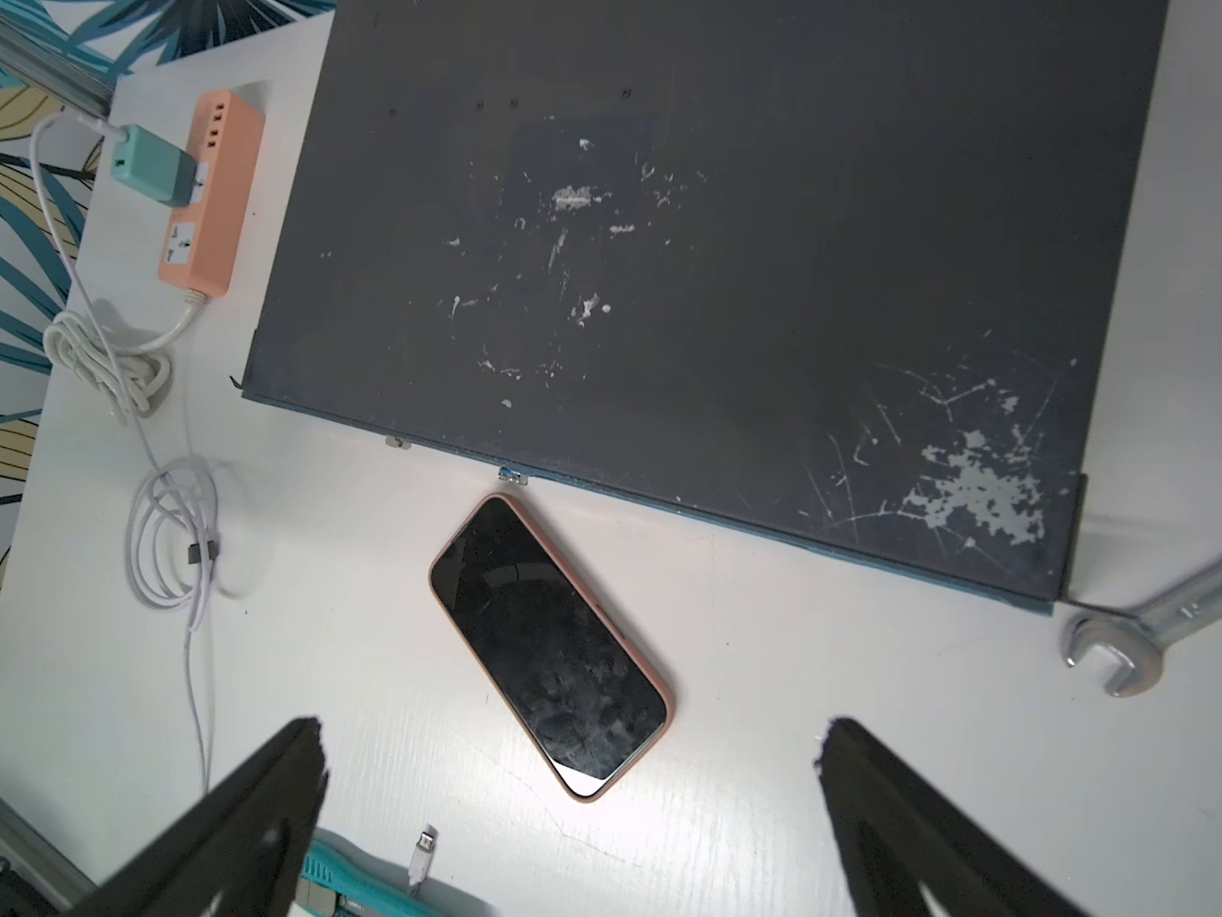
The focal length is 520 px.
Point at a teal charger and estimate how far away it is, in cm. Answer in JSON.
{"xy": [150, 163], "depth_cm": 40.6}
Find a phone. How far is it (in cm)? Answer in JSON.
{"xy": [589, 698], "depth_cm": 26.7}
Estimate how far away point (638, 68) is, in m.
0.262
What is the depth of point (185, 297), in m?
0.449
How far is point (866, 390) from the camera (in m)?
0.203
